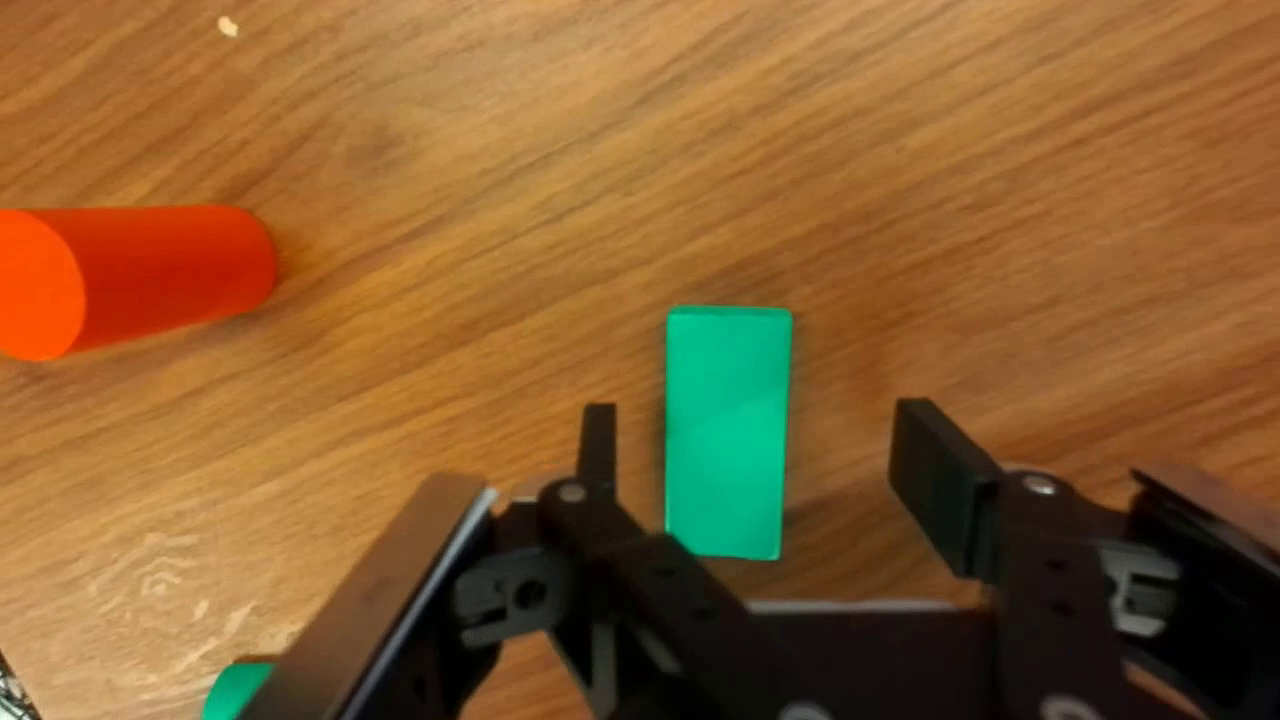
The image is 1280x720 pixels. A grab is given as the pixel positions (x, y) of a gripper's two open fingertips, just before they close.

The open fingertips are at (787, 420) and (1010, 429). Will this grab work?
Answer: No

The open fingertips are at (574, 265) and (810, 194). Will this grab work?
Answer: No

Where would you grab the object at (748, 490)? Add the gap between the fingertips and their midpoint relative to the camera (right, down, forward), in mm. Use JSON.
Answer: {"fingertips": [[630, 413], [832, 423]], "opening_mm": 49, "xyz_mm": [22, 14, 181]}

